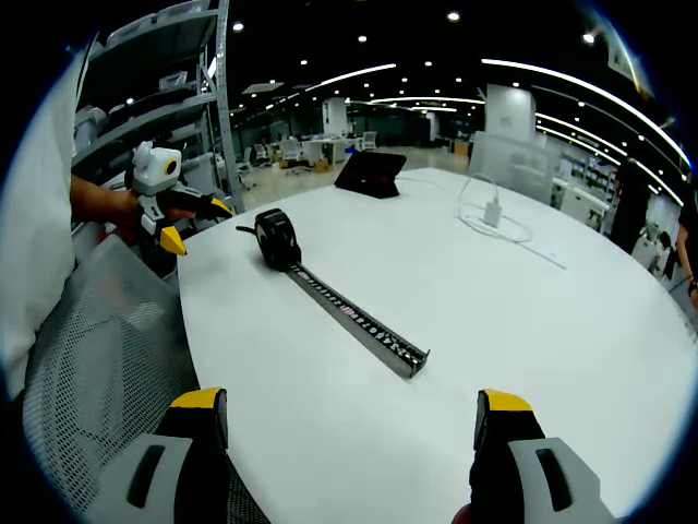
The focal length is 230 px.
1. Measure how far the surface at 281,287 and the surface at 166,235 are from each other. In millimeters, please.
178 millimeters.
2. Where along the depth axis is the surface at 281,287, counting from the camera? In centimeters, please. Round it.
31 centimeters.
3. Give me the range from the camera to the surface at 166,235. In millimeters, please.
216 millimeters.
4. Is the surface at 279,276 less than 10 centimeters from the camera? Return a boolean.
False
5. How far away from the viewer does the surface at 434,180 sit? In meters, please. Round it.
0.78 meters.
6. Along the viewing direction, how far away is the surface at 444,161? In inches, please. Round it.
162 inches.
